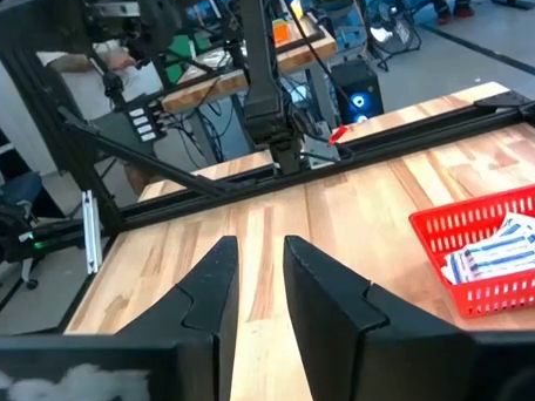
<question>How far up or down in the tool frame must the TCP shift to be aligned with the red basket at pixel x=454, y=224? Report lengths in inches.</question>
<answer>4.8 in down</answer>
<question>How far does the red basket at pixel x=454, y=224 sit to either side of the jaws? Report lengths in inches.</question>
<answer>9.1 in right</answer>
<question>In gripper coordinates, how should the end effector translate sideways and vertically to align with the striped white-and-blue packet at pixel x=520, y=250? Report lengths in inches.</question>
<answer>10.3 in right; 4.8 in down</answer>
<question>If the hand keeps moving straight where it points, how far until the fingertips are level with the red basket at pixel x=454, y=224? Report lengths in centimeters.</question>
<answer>27.5 cm</answer>
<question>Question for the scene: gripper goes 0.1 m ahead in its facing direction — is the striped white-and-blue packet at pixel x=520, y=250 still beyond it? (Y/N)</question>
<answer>Y</answer>
